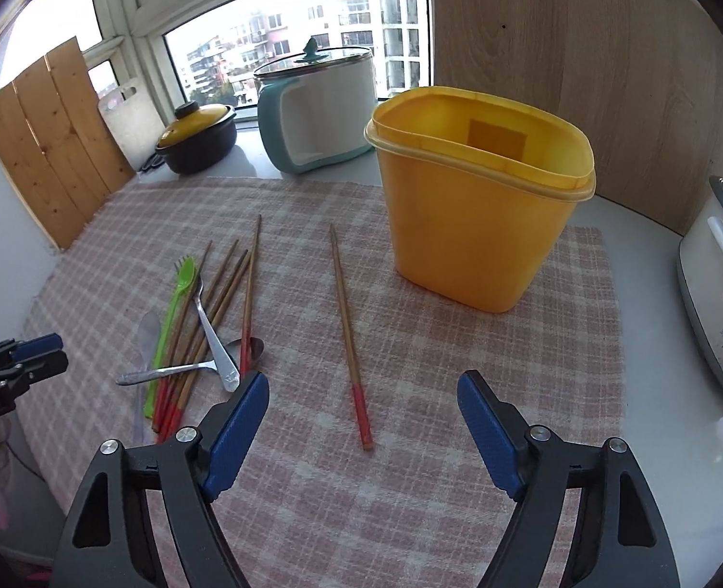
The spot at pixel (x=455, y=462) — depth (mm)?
167 mm.
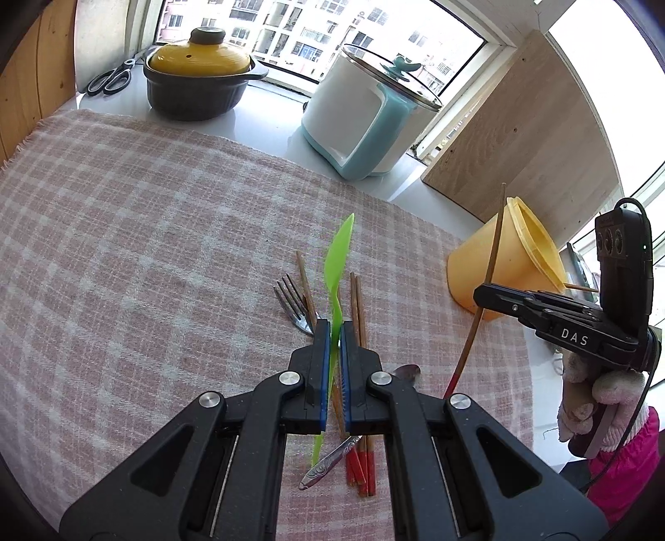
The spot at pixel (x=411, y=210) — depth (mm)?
380 mm.
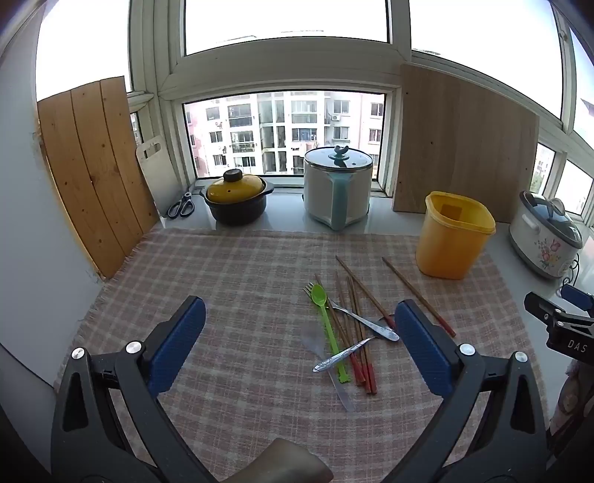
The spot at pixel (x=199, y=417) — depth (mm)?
212 mm.
